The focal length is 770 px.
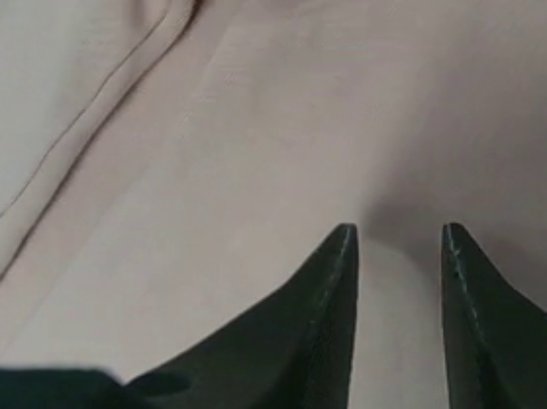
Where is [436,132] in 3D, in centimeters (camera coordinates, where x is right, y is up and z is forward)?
(3.3, 1.5, 15.3)

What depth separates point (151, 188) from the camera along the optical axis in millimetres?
203

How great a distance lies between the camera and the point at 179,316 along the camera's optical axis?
20.8cm

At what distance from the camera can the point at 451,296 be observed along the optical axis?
0.13 meters

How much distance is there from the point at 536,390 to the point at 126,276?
0.518 ft

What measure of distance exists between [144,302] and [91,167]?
38 millimetres

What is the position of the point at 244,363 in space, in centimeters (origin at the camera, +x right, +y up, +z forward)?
(-0.3, -1.7, 8.6)

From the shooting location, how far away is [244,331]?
9.6 cm

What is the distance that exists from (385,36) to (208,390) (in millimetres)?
99

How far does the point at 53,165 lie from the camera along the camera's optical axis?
221 mm

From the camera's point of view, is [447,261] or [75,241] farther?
[75,241]

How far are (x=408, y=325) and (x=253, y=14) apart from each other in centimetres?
7.7

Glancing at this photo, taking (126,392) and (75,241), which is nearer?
(126,392)

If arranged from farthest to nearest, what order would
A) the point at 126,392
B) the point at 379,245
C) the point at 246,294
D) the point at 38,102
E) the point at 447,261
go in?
1. the point at 38,102
2. the point at 246,294
3. the point at 379,245
4. the point at 447,261
5. the point at 126,392

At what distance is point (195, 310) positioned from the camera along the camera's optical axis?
20.4 cm

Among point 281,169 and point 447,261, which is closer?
point 447,261

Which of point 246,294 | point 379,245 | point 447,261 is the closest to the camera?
point 447,261

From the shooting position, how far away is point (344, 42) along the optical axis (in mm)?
160

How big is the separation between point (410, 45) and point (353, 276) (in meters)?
0.05

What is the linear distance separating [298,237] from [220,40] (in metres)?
0.05

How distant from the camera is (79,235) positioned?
0.22 meters

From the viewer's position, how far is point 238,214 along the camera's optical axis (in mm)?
189

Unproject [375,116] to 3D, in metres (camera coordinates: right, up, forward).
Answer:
(0.021, 0.018, 0.160)
